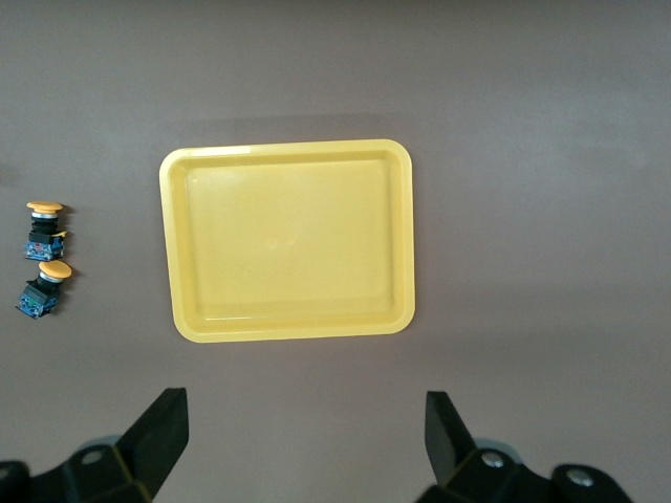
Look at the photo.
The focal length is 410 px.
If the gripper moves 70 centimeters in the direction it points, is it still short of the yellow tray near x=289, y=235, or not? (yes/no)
No.
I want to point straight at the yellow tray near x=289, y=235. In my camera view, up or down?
Up.
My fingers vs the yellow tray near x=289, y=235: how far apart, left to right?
5.3 centimeters to the left.
